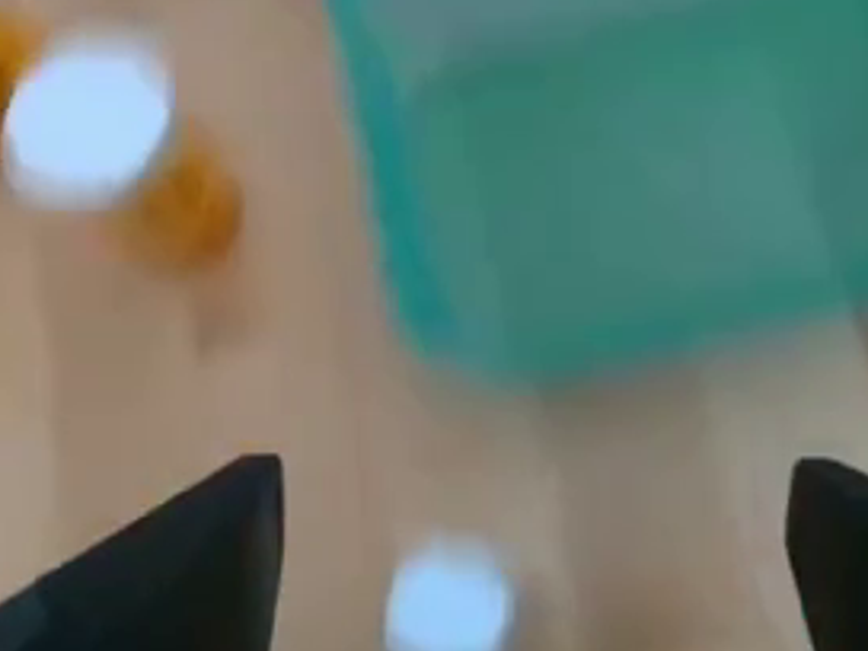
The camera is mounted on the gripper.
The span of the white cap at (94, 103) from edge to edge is 4cm.
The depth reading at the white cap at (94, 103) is 24cm.
